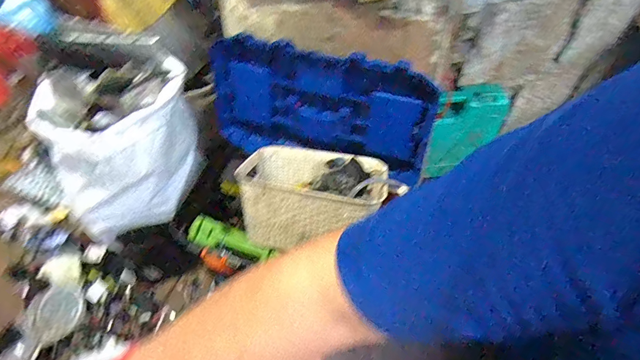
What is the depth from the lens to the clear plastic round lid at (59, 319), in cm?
85.9
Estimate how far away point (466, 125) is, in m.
0.863
